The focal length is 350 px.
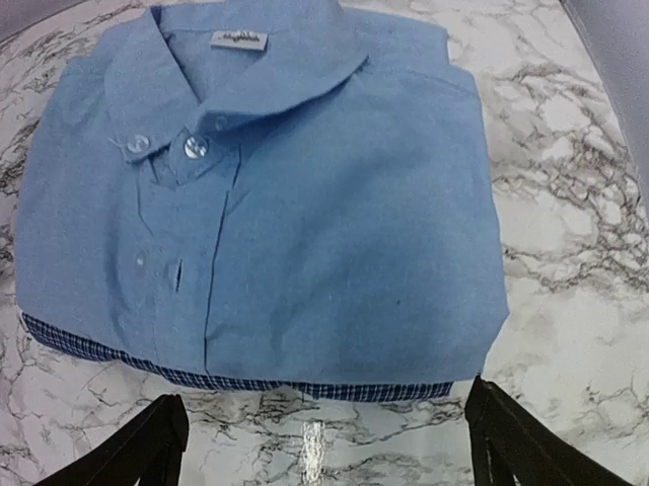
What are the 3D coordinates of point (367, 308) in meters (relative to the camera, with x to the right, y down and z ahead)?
(0.021, 0.027, 0.136)

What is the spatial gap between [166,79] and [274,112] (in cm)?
7.5

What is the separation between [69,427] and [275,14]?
1.146 ft

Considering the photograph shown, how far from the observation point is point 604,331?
200 millimetres

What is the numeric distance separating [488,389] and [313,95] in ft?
0.469

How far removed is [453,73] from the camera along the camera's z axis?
0.173 m

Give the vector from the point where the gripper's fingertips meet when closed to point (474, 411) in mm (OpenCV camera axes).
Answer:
(49, 3, 1)

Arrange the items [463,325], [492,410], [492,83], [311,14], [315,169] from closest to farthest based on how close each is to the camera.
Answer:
[492,410] → [463,325] → [315,169] → [311,14] → [492,83]

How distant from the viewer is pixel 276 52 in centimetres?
16.9

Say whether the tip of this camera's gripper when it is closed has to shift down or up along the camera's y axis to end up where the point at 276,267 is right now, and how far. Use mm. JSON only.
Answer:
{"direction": "up", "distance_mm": 41}

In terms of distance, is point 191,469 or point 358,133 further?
point 191,469

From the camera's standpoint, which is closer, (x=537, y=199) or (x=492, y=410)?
(x=492, y=410)

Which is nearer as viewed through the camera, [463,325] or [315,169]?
[463,325]

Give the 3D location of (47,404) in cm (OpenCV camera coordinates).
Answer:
(-23.6, 14.4, 22.0)

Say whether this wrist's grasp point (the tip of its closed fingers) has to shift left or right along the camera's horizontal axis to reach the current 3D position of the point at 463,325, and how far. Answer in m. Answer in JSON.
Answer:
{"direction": "right", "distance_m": 0.059}

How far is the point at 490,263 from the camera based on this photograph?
138mm

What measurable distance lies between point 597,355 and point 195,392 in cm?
30.0

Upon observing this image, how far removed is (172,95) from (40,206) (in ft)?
0.346

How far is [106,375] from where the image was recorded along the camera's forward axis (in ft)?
0.735

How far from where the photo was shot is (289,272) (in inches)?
5.50

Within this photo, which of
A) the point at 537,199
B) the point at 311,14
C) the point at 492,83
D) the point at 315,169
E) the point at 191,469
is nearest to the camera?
the point at 315,169

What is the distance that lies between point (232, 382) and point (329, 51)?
0.179 meters

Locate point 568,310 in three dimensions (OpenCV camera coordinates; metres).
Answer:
(0.186, 0.052, 0.208)

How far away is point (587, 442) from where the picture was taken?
0.179 meters

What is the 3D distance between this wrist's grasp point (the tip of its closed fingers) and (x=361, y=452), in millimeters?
139

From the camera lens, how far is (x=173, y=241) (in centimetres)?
14.6

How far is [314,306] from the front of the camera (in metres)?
0.137
